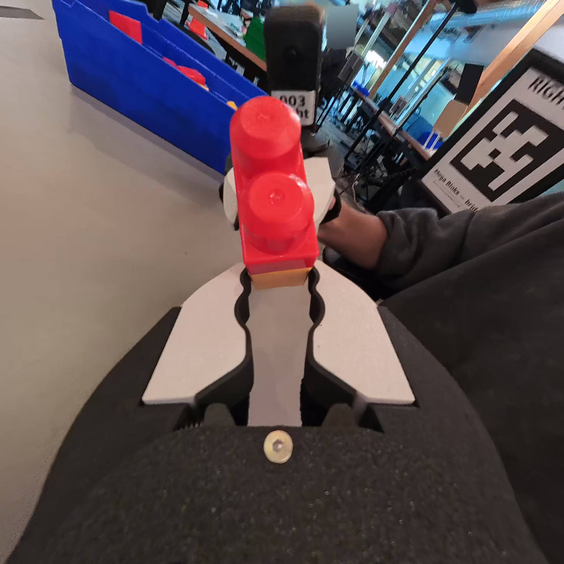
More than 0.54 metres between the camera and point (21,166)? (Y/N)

N

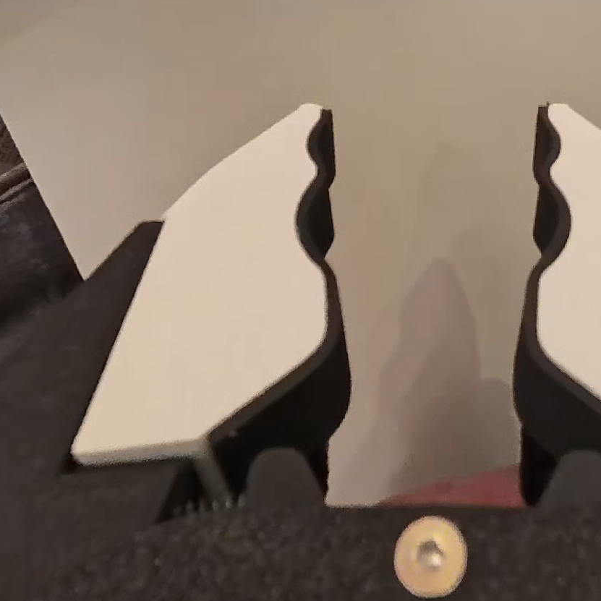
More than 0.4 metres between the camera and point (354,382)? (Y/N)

N

